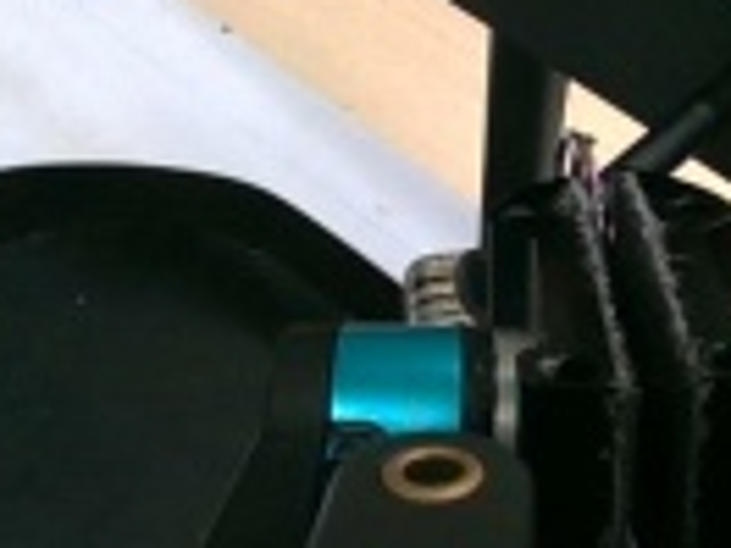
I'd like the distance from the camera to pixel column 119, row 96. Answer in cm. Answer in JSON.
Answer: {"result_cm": 37.5}
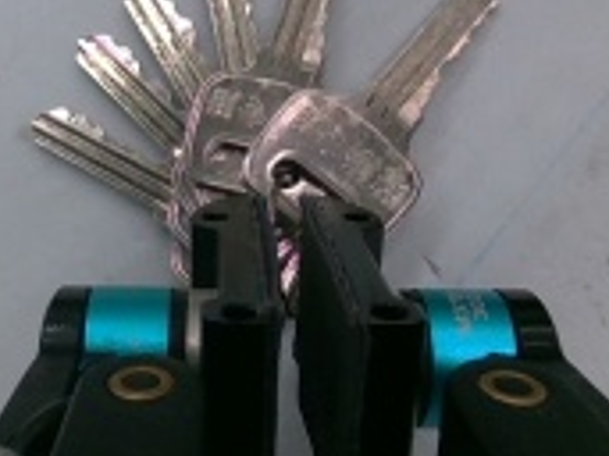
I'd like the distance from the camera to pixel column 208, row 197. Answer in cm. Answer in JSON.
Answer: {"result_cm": 11.0}
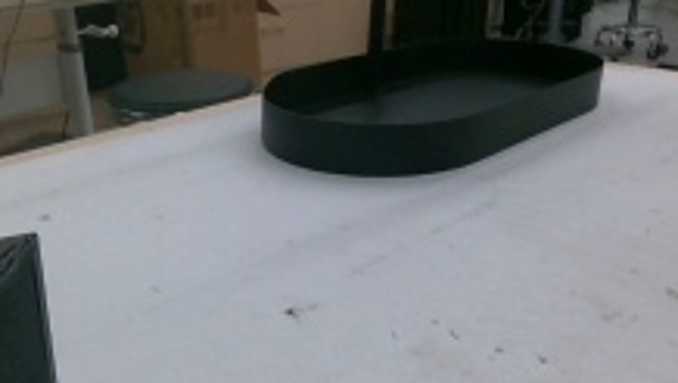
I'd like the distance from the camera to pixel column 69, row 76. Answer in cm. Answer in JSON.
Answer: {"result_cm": 198.4}
